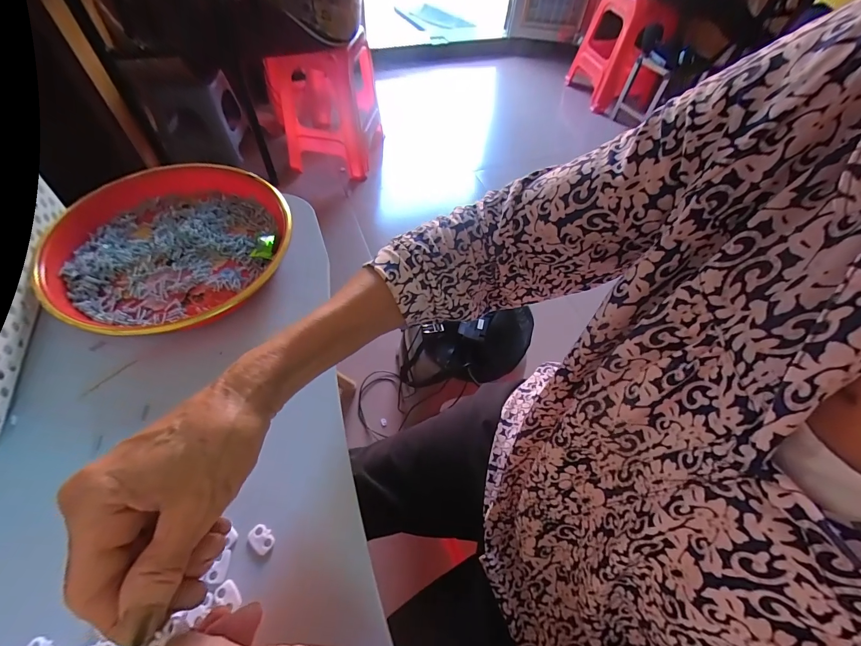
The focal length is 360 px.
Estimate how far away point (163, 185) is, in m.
0.331
